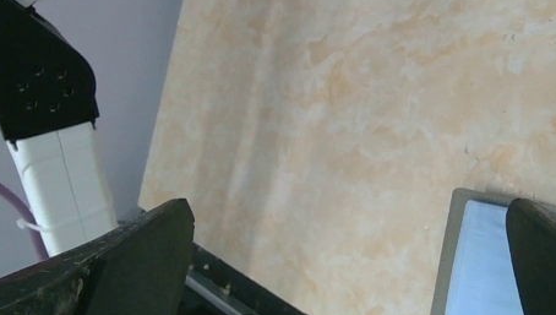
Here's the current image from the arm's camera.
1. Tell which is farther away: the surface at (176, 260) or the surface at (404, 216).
I think the surface at (404, 216).
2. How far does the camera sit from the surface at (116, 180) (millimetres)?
About 833mm.
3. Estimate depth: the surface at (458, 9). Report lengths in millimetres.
Estimated at 396mm.
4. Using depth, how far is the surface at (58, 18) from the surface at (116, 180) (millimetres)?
I'd say 241mm.
